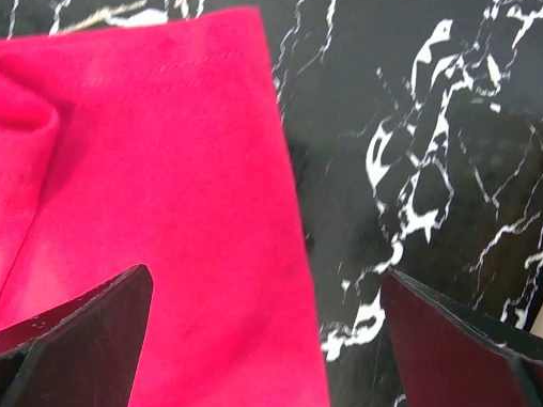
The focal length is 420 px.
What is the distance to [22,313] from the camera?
0.481 feet

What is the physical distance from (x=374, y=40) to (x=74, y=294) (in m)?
0.155

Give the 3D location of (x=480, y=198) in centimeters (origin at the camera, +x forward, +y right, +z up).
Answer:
(20.3, 10.1, 0.2)

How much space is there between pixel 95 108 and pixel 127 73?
17mm

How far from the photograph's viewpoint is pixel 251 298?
0.561ft

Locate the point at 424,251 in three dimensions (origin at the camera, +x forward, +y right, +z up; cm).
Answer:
(19.8, 7.3, -2.3)

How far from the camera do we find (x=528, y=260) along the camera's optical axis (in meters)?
0.217

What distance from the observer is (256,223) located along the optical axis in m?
0.170

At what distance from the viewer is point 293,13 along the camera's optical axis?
0.544 ft

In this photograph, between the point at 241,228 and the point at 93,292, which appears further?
the point at 241,228

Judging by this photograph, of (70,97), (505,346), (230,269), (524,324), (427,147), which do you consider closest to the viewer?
(505,346)

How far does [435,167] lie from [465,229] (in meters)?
0.036

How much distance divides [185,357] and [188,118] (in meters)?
0.093

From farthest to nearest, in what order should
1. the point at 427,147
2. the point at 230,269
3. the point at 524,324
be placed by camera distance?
1. the point at 524,324
2. the point at 427,147
3. the point at 230,269

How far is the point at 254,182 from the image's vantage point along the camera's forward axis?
6.60 inches

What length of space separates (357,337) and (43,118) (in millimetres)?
156

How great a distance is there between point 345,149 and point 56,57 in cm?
11.4

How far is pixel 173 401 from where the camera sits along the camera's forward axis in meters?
0.164

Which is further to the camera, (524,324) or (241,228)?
(524,324)

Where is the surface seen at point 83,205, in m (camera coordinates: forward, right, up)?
(0.146, -0.066, -0.001)

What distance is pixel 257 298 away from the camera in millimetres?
172

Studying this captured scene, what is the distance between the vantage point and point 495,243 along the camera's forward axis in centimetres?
20.9

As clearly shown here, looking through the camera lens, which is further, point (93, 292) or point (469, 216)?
point (469, 216)
